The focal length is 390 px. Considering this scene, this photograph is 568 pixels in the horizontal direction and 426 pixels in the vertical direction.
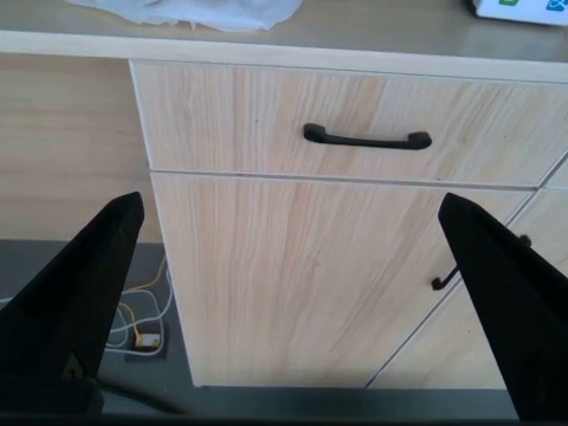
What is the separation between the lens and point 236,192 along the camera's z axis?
45.8 centimetres

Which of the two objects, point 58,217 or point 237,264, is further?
point 58,217

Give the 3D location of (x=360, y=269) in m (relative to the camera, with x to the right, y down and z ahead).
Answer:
(0.113, 0.084, 0.597)

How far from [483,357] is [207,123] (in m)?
0.839

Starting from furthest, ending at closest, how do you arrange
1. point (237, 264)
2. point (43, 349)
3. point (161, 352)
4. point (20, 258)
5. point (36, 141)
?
point (20, 258)
point (161, 352)
point (36, 141)
point (237, 264)
point (43, 349)

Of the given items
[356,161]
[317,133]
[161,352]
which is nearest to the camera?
[317,133]

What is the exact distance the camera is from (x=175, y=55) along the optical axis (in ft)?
1.078

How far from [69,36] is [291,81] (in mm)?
186

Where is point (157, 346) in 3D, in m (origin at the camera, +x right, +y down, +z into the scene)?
(-0.358, 0.380, 1.108)

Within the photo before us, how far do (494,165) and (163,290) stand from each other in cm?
101.5

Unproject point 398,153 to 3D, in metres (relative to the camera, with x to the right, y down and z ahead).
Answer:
(0.120, -0.063, 0.425)

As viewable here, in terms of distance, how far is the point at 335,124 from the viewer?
0.394 m

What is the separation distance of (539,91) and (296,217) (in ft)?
0.904

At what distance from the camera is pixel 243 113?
37.8 cm

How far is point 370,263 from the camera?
58.6 cm

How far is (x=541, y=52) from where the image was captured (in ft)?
1.205

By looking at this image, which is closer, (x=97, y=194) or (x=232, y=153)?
(x=232, y=153)

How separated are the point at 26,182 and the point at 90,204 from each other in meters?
0.175

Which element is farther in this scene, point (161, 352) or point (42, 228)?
point (42, 228)

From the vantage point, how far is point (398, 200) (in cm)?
48.3

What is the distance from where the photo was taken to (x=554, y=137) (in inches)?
16.51

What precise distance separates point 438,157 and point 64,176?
1.008 m

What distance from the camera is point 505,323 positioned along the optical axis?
101mm
